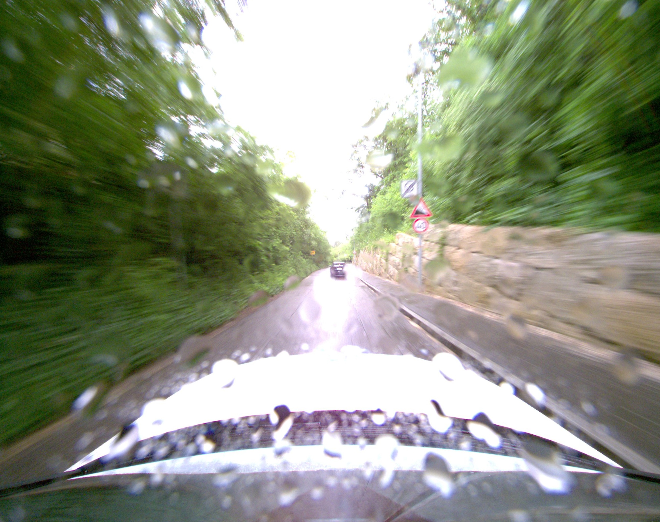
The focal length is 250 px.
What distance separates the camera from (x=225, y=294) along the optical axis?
748 centimetres

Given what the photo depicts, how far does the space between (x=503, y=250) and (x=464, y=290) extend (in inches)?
71.6

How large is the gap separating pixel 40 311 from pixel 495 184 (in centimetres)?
857

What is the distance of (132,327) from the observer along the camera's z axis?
3618 millimetres

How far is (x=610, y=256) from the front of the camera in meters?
3.31

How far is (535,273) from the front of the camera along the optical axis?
456 centimetres

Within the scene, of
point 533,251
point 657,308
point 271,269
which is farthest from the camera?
point 271,269

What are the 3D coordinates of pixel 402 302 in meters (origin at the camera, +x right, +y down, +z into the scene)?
(2.19, 1.35, 7.92)

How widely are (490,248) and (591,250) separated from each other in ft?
7.65

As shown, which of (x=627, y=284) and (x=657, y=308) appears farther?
(x=627, y=284)

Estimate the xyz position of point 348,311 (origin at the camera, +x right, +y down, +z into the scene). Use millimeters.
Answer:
(443, 1601, 7759)

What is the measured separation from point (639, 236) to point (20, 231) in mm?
8791

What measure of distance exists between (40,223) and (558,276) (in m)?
7.93

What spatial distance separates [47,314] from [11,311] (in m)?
0.32

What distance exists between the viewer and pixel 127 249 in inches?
193

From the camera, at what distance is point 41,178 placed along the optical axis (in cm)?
469

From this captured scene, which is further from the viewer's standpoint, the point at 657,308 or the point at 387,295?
the point at 387,295

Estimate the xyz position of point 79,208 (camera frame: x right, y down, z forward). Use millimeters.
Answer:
(-5040, -998, 4875)

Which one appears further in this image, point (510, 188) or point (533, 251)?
point (510, 188)

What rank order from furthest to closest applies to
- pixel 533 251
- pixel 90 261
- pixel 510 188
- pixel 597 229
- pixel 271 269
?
pixel 271 269
pixel 510 188
pixel 533 251
pixel 90 261
pixel 597 229

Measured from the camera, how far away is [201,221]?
23.7 feet

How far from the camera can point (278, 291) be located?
38.8ft

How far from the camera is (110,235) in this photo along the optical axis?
460 centimetres
